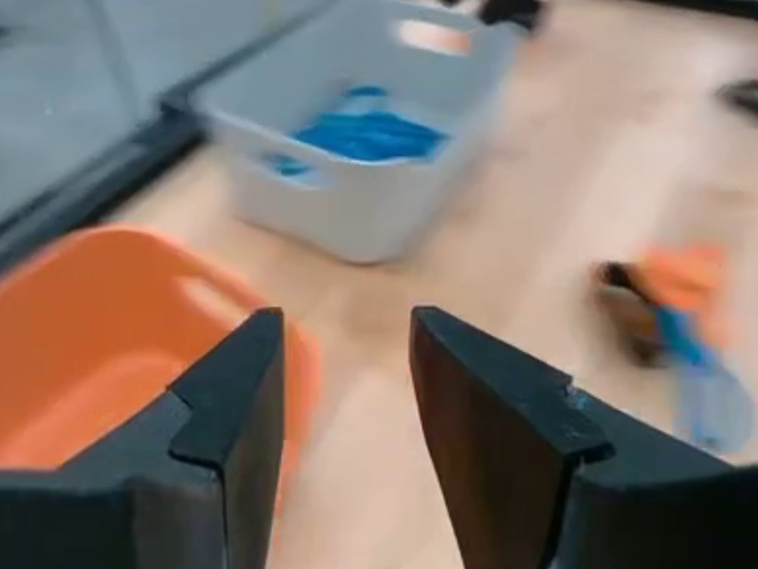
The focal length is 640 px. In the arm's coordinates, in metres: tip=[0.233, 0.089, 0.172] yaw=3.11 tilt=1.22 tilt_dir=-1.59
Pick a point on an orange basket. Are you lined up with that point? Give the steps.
Orange basket: at (28, 374)
Spot straight below the gripper: below the picture
Error right in the picture ≈ -0.139 m
Error up in the picture ≈ 0.117 m
Picture right, in the arm's axes = (cos(yaw), sin(yaw)) = (cos(3.11), sin(3.11)) = (-1.000, 0.032)
Picture up, in the arm's axes = (-sin(yaw), cos(yaw)) = (-0.032, -1.000)
Move = error right * picture right + error up * picture up = -0.139 * (-1.000, 0.032) + 0.117 * (-0.032, -1.000) = (0.135, -0.121) m
Goal = tip + move = (0.233, 0.089) + (0.135, -0.121) = (0.368, -0.032) m
Distance to move = sqrt(0.135^2 + (-0.121)^2) = 0.181 m
Lined up (within 0.02 m)? 0.181 >= 0.02, so no
